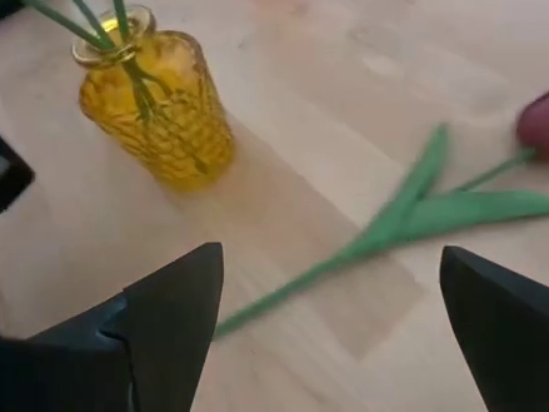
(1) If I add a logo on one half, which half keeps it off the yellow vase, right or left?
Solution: right
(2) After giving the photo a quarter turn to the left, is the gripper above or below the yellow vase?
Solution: above
